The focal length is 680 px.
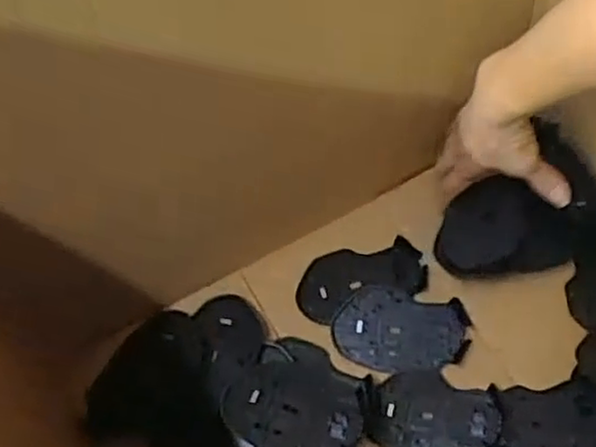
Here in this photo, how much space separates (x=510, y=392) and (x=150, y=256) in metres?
0.312

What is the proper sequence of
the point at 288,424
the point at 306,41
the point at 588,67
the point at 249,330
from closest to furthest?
1. the point at 588,67
2. the point at 288,424
3. the point at 249,330
4. the point at 306,41

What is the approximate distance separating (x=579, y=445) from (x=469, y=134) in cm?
25.7

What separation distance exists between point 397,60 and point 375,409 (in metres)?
0.346

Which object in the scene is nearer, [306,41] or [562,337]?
[562,337]

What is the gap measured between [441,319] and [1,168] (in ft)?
1.157

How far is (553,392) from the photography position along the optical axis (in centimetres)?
52.7

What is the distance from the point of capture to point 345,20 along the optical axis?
66.1 cm

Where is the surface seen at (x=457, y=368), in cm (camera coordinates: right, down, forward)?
(13.5, 12.3, 56.0)

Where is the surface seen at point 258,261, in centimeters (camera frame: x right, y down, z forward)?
(-3.5, 3.6, 64.6)

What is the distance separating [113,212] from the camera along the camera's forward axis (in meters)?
0.510

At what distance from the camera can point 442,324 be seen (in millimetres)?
582

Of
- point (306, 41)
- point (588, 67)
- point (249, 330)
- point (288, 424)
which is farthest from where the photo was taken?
point (306, 41)

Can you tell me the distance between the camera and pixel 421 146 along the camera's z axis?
2.142ft

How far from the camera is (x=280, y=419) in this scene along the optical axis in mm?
538

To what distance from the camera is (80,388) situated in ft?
1.854

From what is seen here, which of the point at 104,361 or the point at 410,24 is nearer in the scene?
the point at 104,361

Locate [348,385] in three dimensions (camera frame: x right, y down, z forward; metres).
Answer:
(0.042, 0.135, 0.561)

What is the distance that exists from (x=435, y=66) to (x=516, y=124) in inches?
8.61

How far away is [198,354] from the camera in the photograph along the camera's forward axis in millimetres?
586

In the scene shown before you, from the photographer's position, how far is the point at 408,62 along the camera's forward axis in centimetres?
68.9

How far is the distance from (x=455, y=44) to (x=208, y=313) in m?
0.347
